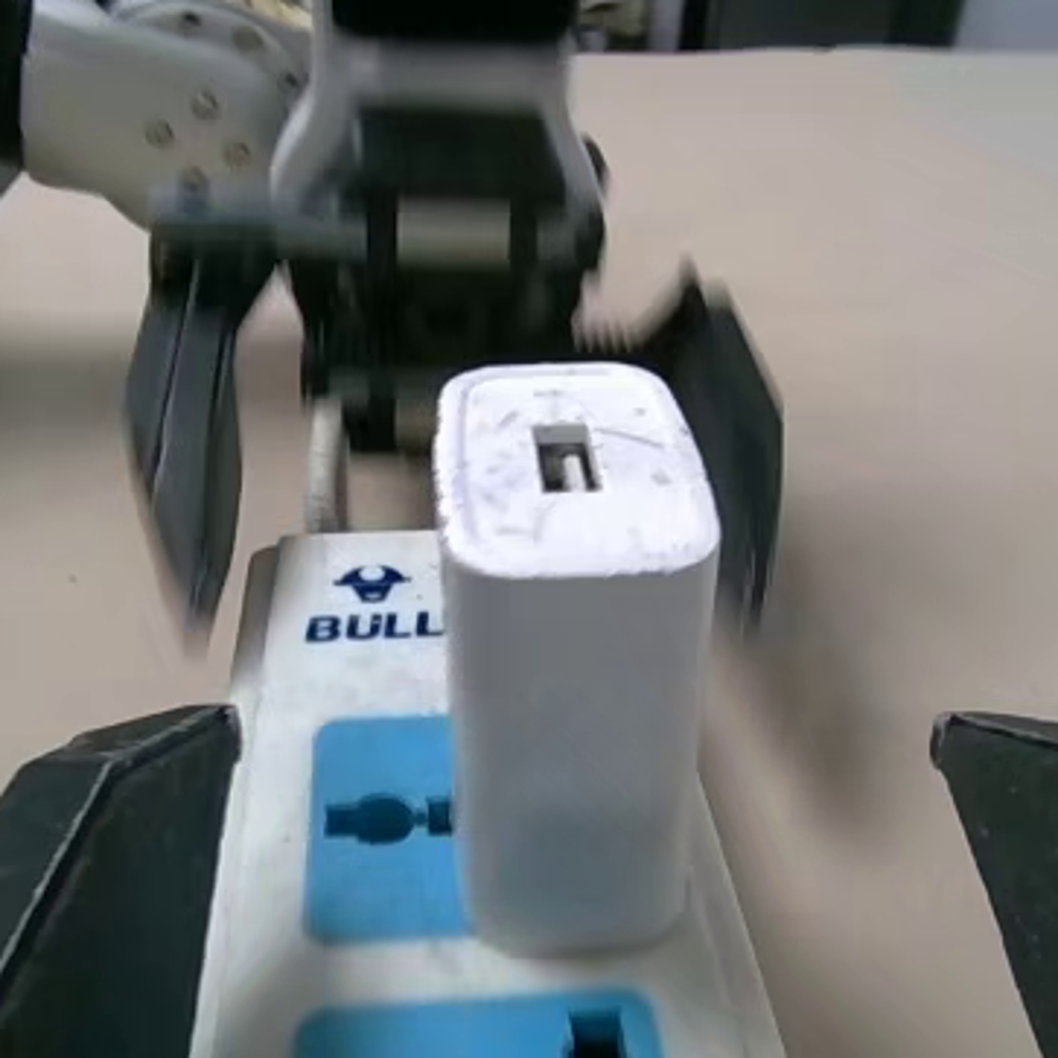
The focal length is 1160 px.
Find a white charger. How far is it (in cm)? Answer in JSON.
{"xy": [578, 514], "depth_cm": 8.9}
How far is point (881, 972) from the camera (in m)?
0.134
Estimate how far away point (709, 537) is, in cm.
8.6
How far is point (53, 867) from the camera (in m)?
0.067
